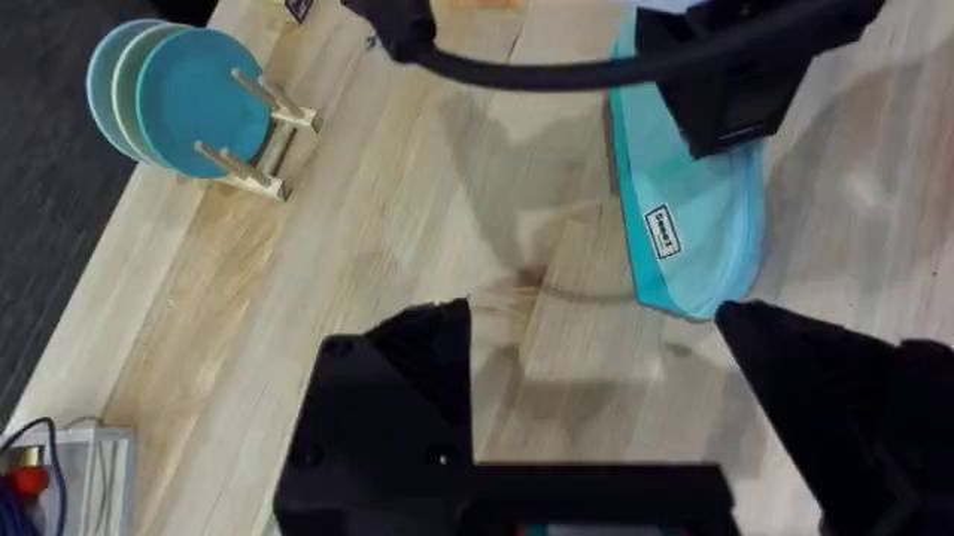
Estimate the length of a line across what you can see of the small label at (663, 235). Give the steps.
Physical size ≈ 3.2 cm
Endpoints: (655, 209), (670, 255)
Size in the image = √((670 − 655)² + (255 − 209)²) = 48 px
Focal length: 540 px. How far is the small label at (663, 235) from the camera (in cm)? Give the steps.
Distance from the camera = focal length × physical size / size in the image = 540 × 3.2 / 48 = 36.0 cm
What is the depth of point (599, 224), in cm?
40.6
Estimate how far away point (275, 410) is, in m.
0.426
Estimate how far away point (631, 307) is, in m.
0.387
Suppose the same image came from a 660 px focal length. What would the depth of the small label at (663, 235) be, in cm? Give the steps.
Distance from the camera = focal length × physical size / size in the image = 660 × 3.2 / 48 = 44.0 cm
